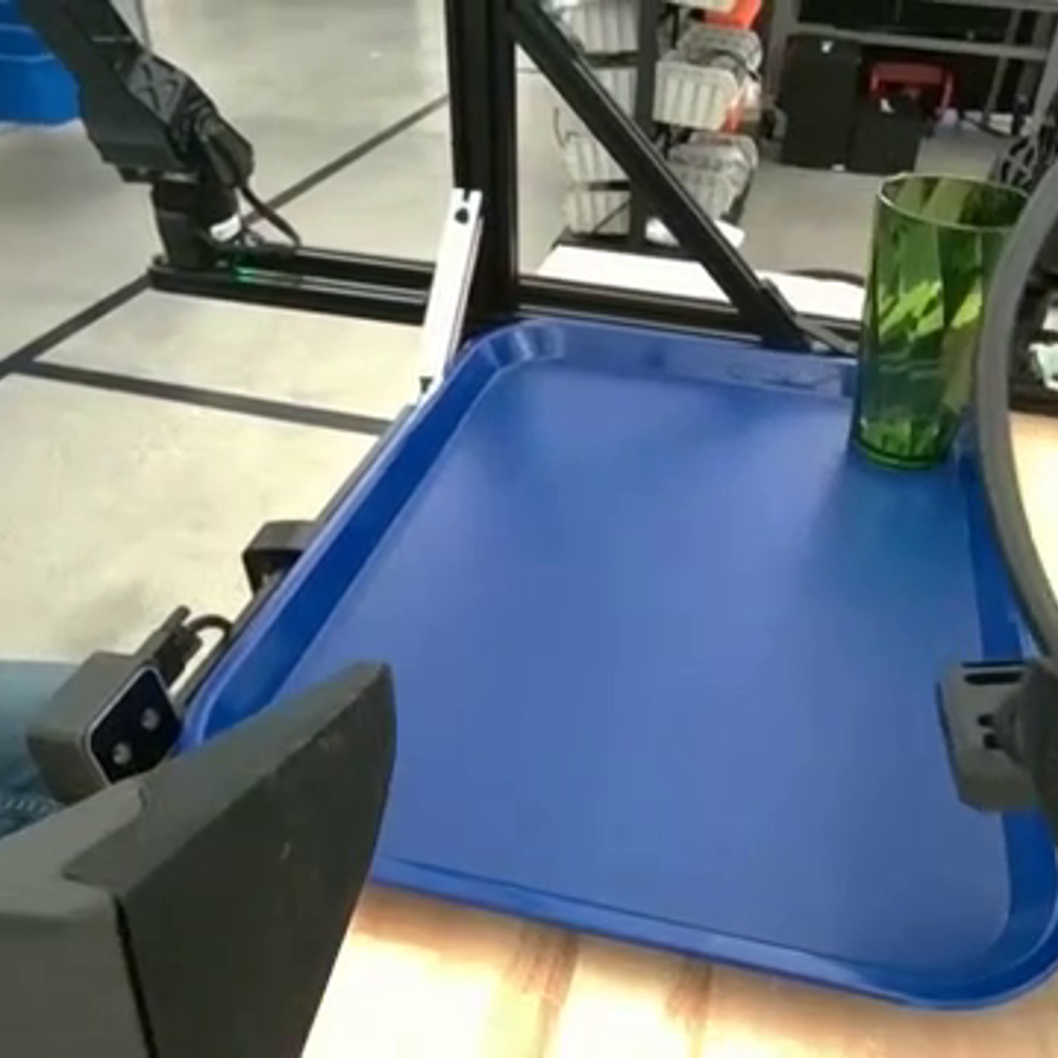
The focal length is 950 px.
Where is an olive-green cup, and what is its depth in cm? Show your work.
Position in the image: (938, 283)
Endpoints: (877, 458), (957, 178)
Size in the image = √((957 - 877)² + (458 - 178)²) = 291 px
True size ≈ 16.6 cm
Distance = focal length · true size / size in the image = 950 · 16.6 / 291 = 54.2 cm
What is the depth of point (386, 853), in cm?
35.4
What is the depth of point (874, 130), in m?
3.692
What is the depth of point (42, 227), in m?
3.269
